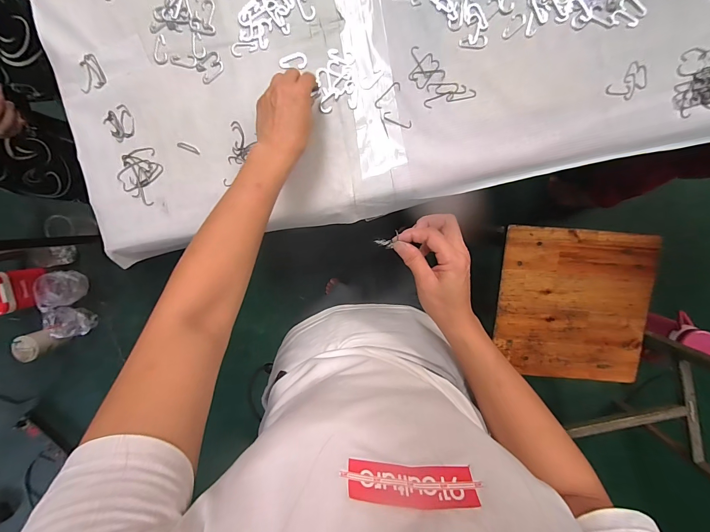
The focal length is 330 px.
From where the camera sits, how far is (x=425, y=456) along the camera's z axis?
22.3cm

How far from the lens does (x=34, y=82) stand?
0.613 meters

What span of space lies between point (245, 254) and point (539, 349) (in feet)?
2.046

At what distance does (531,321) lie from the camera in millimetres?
669

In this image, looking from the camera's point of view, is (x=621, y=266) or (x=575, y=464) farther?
(x=621, y=266)

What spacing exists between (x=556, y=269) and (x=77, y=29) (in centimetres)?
87.7

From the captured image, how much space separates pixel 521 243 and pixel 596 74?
0.289m

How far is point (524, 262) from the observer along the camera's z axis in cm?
65.0

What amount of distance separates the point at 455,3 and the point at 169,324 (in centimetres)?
52.0

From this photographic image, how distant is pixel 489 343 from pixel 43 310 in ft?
4.993

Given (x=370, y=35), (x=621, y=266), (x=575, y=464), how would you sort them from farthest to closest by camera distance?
(x=621, y=266) → (x=370, y=35) → (x=575, y=464)

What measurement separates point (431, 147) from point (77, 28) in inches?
20.61

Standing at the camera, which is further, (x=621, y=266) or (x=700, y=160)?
(x=700, y=160)

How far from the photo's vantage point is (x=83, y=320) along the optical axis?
1249 millimetres

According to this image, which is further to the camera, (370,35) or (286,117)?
(370,35)

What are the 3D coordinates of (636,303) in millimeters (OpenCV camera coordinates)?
(553, 74, 652)

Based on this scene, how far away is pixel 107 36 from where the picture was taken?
0.466m

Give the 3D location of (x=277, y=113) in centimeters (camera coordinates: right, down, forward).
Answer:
(-8.7, -17.1, 37.2)

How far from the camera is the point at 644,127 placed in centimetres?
45.0

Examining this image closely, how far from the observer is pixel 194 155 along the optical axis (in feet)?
1.555

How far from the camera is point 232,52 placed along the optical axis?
1.516ft

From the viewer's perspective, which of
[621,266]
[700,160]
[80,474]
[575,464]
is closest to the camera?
[80,474]

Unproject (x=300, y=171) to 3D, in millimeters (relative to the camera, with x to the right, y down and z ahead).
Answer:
(-79, -138, 482)
